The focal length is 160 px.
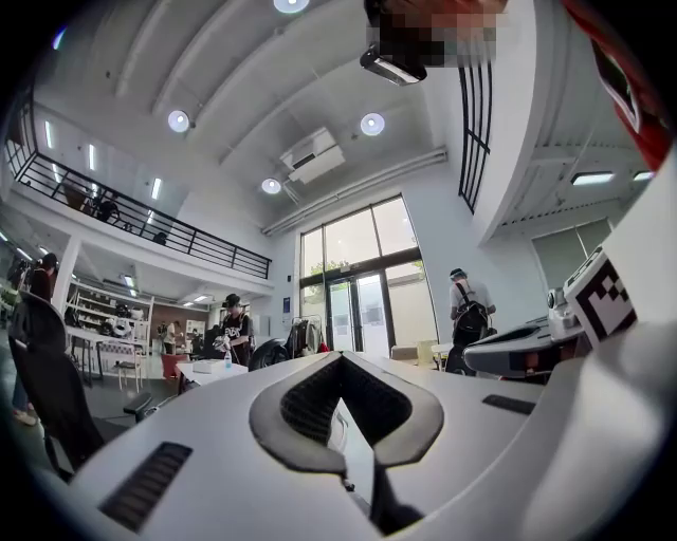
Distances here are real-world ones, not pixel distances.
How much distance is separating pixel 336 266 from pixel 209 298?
5.002m

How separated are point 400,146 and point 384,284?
4.157 m

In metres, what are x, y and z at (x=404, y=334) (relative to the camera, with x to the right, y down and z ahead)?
(1.525, 1.463, 3.408)

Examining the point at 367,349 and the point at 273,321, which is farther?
the point at 273,321

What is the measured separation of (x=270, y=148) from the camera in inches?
152.99

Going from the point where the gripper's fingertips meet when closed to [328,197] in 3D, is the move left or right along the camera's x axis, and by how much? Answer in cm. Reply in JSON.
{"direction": "left", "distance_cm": 31.0}

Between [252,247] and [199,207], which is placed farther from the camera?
[252,247]

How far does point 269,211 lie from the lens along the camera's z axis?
5803 mm

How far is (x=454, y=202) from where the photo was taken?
10.176 ft

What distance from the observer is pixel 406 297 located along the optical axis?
3584 mm

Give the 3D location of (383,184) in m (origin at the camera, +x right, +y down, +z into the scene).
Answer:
(1.268, -2.479, 4.116)

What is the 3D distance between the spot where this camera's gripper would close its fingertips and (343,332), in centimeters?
434.2

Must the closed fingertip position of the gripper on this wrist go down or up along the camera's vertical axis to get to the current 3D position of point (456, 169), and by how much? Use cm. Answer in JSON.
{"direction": "up", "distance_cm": 245.9}

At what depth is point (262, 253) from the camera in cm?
539.9

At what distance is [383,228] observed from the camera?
4217 mm

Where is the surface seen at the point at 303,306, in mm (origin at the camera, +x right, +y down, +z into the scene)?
(-1121, 1120, 4890)

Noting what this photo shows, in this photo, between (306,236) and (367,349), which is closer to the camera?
(367,349)

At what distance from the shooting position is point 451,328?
2696 millimetres

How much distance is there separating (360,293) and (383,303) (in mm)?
686

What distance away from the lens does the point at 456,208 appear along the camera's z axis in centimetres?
305.5

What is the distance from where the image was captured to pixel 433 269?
3.125 m

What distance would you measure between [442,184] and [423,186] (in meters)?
0.489

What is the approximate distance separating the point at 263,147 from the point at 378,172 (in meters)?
3.465

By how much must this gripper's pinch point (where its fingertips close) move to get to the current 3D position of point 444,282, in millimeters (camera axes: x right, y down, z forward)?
(2184, 179, 2838)

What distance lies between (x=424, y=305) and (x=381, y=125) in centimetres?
418.3
